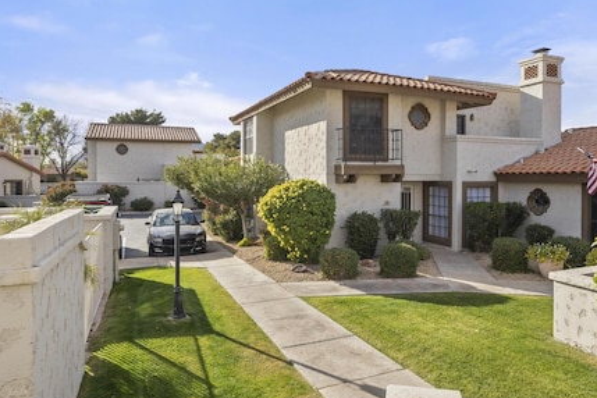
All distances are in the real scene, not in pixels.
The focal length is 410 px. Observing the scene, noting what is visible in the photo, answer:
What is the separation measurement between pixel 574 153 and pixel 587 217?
3.04 m

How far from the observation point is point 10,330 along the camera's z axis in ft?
12.1

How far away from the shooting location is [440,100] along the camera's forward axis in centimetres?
1537

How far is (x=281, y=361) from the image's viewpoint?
662cm

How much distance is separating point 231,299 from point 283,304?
52.6 inches

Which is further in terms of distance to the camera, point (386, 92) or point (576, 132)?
point (576, 132)

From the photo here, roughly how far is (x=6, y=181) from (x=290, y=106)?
106 ft

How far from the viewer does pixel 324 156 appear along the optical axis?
14246 millimetres

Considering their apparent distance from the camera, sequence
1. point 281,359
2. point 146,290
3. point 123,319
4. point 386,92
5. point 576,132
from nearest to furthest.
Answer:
point 281,359 < point 123,319 < point 146,290 < point 386,92 < point 576,132

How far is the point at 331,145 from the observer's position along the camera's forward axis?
1415 cm

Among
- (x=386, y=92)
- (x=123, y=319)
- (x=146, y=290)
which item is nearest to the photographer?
(x=123, y=319)

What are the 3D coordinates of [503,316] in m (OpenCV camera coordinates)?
(4.30, 2.46, 8.39)

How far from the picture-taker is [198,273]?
42.8ft

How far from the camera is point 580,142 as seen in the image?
52.3ft

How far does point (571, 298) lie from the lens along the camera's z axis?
6.96m

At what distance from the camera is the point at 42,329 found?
13.3 feet

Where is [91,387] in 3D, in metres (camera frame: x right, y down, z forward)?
(-2.90, 2.65, 6.19)

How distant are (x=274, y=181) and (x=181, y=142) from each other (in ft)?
87.8

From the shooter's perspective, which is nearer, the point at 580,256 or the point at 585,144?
the point at 580,256

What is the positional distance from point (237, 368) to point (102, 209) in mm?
7904

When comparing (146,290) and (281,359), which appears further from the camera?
(146,290)

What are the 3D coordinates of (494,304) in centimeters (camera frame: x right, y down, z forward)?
(455, 242, 925)

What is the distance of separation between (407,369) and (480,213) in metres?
9.96
